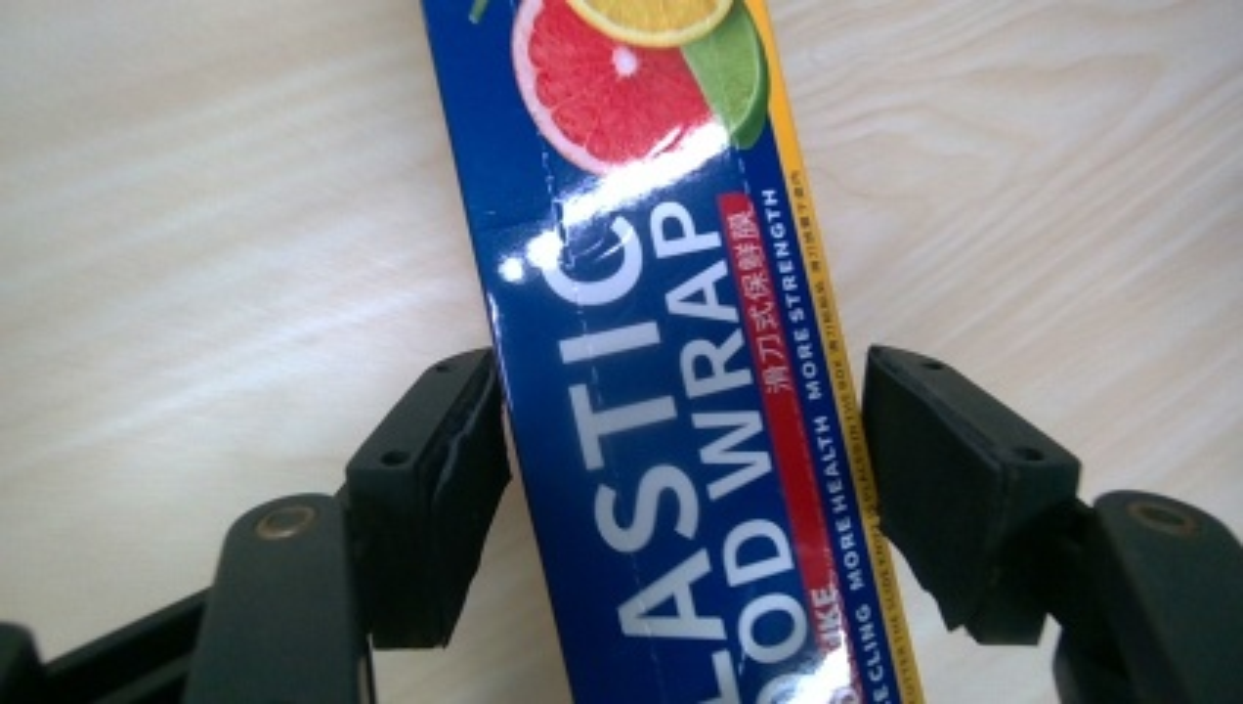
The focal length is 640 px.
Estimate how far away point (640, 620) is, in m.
0.08
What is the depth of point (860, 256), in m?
0.15
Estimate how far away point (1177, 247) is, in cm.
18.1
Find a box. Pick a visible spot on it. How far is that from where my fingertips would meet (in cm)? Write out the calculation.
Where the fingertips would meet: pixel (676, 394), depth ≈ 11.4 cm
Box: pixel (646, 236), depth ≈ 8.9 cm
Forward = object depth − fingertip depth = 8.9 − 11.4 = -2.5 cm
Right of the fingertips ≈ -0.6 cm
Down from the fingertips ≈ -2.4 cm
Distance = √(forward² + right² + down²) = √((-2.5)² + (-0.6)² + (-2.4)²) = 3.5 cm
